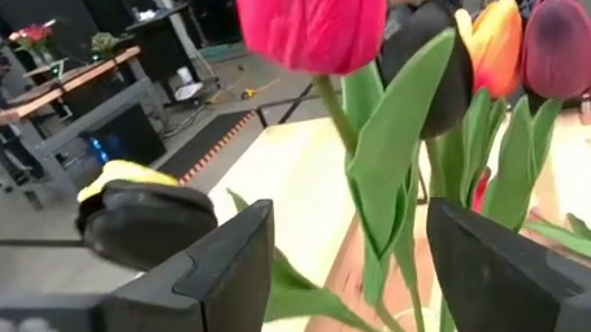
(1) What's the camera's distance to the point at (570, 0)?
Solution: around 14.4 centimetres
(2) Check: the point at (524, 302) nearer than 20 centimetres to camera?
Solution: yes
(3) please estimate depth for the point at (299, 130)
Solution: around 55.3 centimetres
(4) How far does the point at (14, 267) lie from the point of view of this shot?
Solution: around 264.0 centimetres
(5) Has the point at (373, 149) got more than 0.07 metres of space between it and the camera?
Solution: yes
